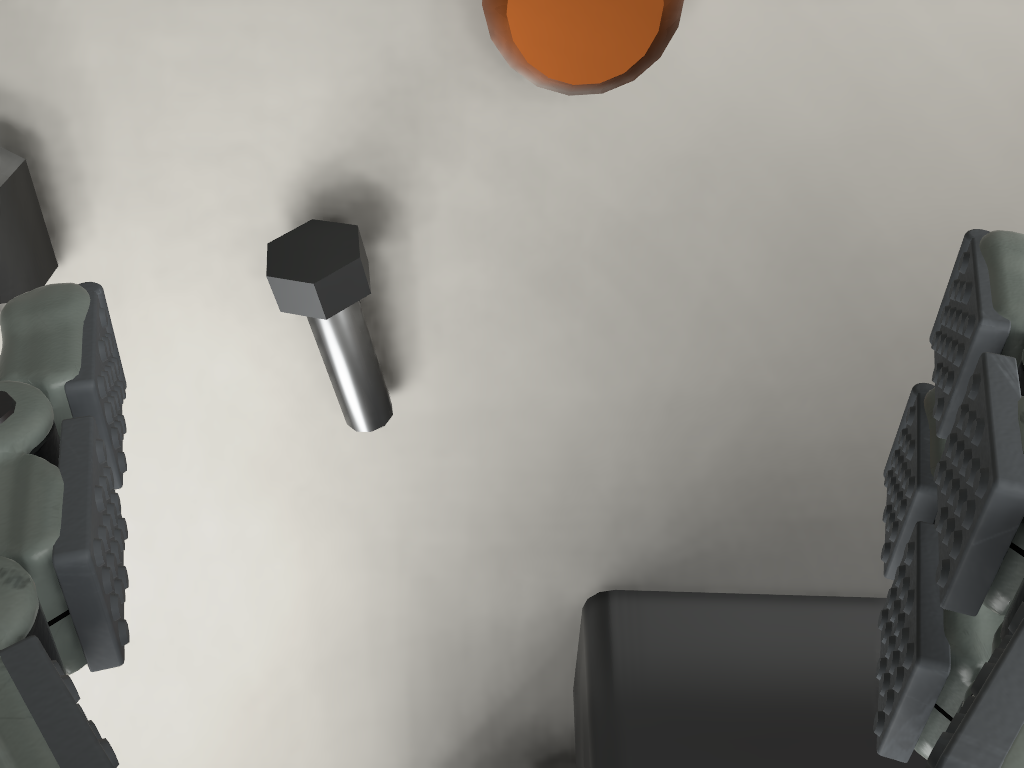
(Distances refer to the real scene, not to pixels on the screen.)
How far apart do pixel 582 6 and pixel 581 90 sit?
2.2cm

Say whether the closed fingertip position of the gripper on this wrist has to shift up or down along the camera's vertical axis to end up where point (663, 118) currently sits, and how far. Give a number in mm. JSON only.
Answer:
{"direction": "up", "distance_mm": 66}

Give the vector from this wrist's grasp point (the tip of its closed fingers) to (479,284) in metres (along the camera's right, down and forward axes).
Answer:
(-0.011, -0.025, 0.152)

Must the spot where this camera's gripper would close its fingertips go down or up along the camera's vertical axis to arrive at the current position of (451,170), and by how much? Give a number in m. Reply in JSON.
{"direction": "up", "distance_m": 0.054}

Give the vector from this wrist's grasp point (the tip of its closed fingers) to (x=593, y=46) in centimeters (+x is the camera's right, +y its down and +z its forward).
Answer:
(1.8, -7.4, 8.4)

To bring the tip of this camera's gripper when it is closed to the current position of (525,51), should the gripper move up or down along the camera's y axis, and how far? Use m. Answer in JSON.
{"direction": "up", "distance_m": 0.073}

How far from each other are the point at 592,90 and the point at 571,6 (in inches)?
0.92

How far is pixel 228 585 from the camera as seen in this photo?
388 mm

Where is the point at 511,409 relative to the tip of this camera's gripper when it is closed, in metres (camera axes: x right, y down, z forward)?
(-0.001, 0.014, 0.183)

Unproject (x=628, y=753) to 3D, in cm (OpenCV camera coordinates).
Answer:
(3.9, 12.5, 33.1)

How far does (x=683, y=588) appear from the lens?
385 millimetres

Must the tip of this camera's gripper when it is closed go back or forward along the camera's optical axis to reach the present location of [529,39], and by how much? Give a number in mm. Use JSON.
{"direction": "forward", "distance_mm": 84}

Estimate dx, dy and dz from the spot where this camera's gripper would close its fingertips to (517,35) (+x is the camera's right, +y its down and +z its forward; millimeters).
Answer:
(0, -76, 83)

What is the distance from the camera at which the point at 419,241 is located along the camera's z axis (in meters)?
0.289

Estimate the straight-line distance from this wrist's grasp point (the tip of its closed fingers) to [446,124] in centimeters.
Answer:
13.8

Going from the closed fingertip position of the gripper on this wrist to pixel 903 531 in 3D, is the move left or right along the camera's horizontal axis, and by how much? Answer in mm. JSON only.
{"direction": "right", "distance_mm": 52}

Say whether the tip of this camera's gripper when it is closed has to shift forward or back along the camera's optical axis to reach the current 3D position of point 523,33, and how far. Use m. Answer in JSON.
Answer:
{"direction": "forward", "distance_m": 0.083}

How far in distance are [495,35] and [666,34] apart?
41 millimetres

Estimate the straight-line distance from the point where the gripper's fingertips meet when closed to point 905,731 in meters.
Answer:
0.071

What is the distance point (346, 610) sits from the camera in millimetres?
397
